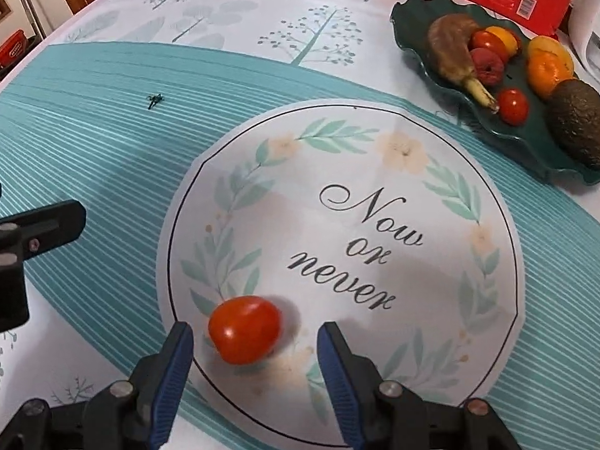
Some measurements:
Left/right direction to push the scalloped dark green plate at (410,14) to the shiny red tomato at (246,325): left.
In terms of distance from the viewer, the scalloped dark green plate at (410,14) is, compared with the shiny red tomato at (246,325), farther.
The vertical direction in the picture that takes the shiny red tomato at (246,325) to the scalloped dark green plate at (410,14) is up.
